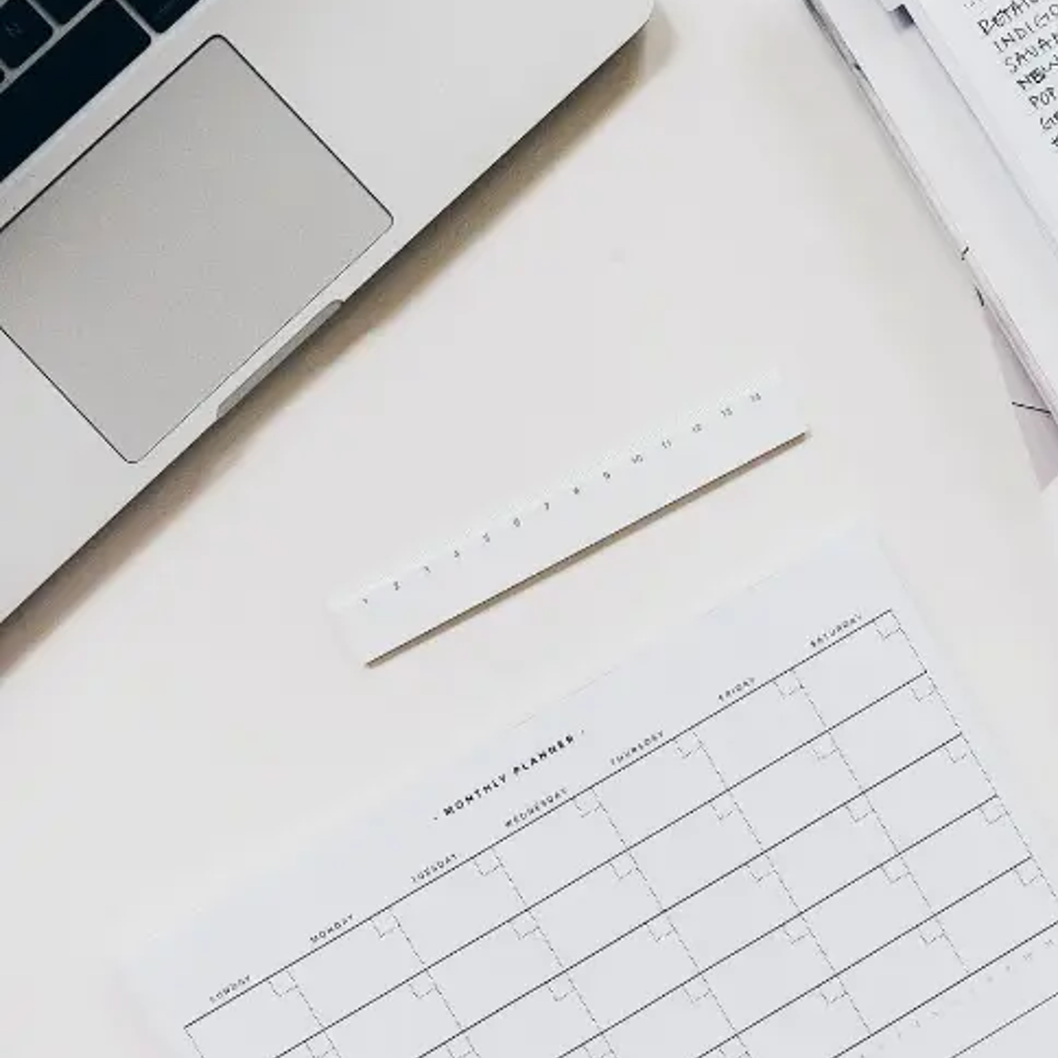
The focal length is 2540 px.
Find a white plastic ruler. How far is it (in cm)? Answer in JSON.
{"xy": [569, 519], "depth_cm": 78.7}
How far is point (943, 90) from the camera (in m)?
0.765
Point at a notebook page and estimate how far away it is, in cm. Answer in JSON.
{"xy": [639, 993], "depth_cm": 79.0}
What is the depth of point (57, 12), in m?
0.730
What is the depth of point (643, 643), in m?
0.793
